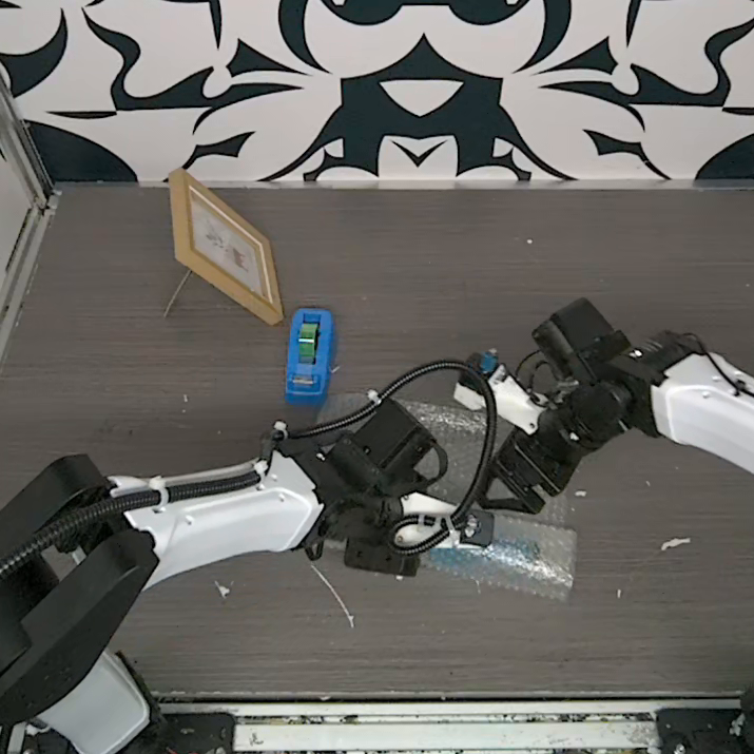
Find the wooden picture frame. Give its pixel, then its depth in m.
(215, 242), 1.022 m
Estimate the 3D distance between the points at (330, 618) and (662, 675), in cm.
34.1
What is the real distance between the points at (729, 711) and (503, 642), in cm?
22.1
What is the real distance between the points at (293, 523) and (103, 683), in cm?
16.6
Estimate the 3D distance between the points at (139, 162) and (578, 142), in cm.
67.6
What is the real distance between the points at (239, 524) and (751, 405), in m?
0.37
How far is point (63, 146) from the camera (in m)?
1.21
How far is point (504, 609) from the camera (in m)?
0.84
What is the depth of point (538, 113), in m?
1.18
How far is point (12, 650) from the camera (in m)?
0.44
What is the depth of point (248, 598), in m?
0.85
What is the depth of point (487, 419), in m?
0.74
